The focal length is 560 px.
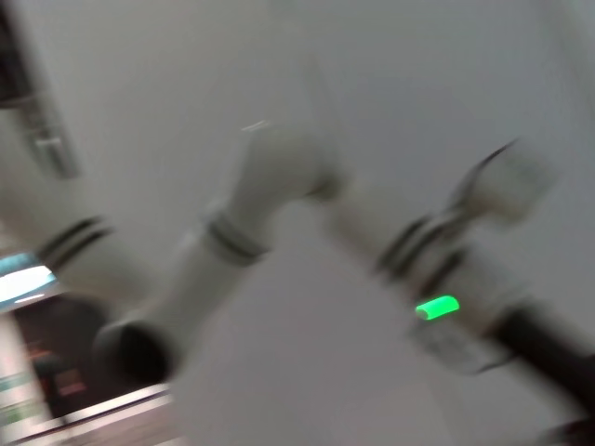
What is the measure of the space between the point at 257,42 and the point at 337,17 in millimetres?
124

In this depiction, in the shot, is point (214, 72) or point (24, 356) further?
point (24, 356)

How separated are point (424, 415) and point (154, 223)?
0.49 m

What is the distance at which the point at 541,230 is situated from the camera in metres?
0.83

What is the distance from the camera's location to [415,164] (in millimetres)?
843

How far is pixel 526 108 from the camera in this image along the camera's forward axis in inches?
33.05

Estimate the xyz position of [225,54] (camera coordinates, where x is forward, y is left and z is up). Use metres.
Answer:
(0.841, 0.116, 0.253)

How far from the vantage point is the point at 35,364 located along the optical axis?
11.695 feet

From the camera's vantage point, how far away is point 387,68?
0.84 meters

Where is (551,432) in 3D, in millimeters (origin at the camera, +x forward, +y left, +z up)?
(799, -349, -293)

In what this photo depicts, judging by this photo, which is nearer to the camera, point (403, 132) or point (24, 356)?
point (403, 132)

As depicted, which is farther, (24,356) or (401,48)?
(24,356)

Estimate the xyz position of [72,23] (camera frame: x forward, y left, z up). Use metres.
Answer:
(0.844, 0.342, 0.298)

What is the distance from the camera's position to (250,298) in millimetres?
846

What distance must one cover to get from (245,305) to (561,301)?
1.510ft

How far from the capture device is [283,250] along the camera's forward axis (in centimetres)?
84.6

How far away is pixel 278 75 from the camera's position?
84.1cm

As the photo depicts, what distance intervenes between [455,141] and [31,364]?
11.428ft

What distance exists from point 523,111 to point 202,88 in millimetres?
481

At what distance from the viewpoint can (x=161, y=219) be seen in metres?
0.86

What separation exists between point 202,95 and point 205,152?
0.285 ft
